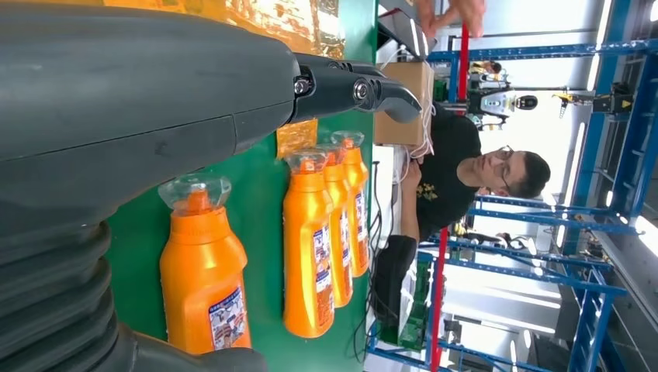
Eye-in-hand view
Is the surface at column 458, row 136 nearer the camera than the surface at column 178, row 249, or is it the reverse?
surface at column 178, row 249

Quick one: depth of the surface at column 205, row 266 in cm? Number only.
30.3

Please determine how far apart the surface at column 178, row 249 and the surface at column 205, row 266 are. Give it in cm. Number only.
2.8

